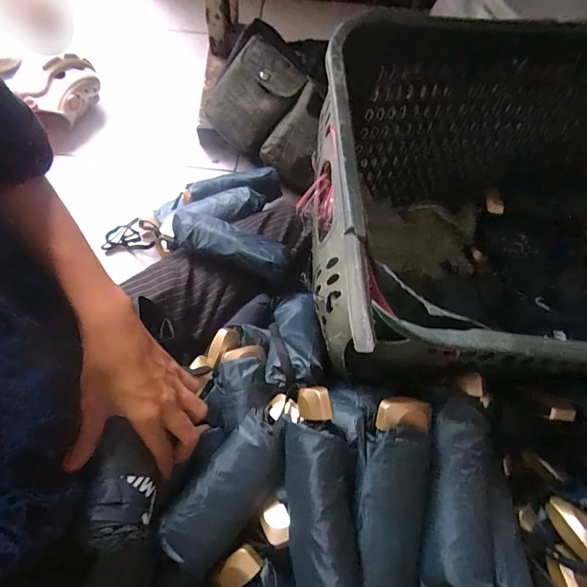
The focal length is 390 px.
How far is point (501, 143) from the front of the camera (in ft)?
1.98

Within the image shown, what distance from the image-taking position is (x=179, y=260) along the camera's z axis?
539 millimetres

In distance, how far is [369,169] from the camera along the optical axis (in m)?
0.63

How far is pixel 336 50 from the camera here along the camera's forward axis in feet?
1.28

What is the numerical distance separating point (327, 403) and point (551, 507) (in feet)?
0.69

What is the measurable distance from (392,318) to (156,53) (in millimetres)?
1053

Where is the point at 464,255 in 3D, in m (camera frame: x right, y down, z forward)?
(0.292, -0.064, 0.694)

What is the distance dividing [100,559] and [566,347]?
1.406 ft

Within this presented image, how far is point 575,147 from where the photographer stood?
0.59m

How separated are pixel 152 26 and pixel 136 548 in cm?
113.4

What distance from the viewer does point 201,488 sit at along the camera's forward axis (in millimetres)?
346

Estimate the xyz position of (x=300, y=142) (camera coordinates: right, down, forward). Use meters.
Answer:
(0.008, -0.255, 0.665)

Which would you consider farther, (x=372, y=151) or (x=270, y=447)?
(x=372, y=151)

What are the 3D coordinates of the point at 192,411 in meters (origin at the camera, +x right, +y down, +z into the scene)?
(-0.096, 0.111, 0.353)

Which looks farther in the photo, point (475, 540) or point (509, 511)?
point (509, 511)

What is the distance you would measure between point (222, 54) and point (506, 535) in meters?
0.90

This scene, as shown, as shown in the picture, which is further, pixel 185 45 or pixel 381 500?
pixel 185 45

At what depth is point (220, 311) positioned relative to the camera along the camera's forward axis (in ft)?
1.72

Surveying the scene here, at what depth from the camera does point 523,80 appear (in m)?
0.52

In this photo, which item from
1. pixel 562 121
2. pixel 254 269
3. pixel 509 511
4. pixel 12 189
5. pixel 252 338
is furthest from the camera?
pixel 562 121

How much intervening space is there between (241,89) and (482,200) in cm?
44.8

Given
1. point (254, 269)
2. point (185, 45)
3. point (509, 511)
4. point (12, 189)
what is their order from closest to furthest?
point (12, 189), point (509, 511), point (254, 269), point (185, 45)

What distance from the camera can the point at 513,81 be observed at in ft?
1.73
